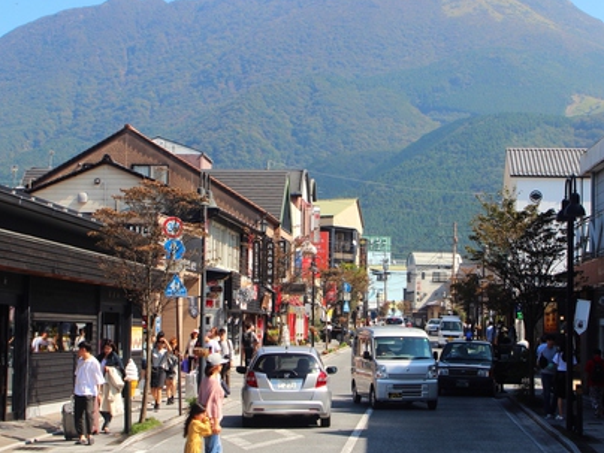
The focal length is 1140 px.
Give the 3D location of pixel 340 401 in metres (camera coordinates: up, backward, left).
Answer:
(-4.92, -32.18, -1.07)

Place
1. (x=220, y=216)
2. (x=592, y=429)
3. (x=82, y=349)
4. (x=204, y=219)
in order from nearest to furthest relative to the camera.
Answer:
(x=82, y=349) < (x=592, y=429) < (x=204, y=219) < (x=220, y=216)

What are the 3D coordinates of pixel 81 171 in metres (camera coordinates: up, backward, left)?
(2.45, -50.56, 9.75)

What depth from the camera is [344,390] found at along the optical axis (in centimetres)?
3735

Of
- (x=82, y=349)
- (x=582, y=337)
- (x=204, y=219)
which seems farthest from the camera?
(x=582, y=337)

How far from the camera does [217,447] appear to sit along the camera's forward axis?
587 inches

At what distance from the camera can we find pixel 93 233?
25.6 meters

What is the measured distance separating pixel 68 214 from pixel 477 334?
50366 mm

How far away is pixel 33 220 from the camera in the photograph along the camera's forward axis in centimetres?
2487

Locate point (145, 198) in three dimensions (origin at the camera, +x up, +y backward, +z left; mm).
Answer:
(615, -24639, 3369)

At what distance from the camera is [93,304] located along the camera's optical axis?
3018cm

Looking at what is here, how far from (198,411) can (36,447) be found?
7.17m

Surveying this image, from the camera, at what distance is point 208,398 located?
610 inches

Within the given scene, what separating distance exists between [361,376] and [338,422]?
5602 millimetres

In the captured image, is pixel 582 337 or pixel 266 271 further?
pixel 266 271

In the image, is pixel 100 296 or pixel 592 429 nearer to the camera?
pixel 592 429

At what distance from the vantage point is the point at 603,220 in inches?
1357

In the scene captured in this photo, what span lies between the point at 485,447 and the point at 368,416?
22.1ft

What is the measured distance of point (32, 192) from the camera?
165ft

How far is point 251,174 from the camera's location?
7840cm

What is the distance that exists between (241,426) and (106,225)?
5181 mm

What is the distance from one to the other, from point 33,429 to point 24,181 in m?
45.3

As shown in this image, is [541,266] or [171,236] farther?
[541,266]
